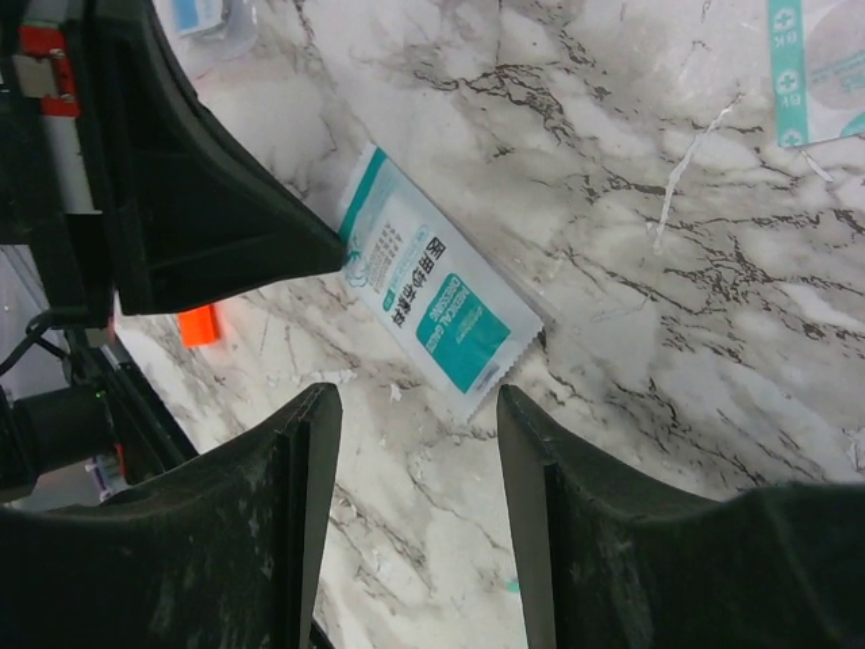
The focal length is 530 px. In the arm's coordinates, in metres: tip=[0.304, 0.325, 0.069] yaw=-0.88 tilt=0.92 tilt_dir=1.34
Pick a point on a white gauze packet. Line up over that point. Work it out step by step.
White gauze packet: pixel (461, 323)
Spot straight below the gripper: (515, 360)
Offset right in the picture ≈ -0.023 m
Offset up in the picture ≈ 0.011 m
Picture right, in the arm's axes = (cos(yaw), sin(yaw)) = (cos(-0.88), sin(-0.88)) = (0.637, -0.771)
Picture up, in the arm's axes = (-sin(yaw), cos(yaw)) = (0.771, 0.637)
Move = offset right · picture right + offset up · picture up = -0.023 · (0.637, -0.771) + 0.011 · (0.771, 0.637) = (-0.006, 0.025) m
Goal = tip + move = (0.304, 0.325) + (-0.006, 0.025) = (0.298, 0.350) m
Length of the move = √((-0.006)² + 0.025²) = 0.026 m
Lined up to begin with (within 0.02 m)? 0.026 ≥ 0.02, so no
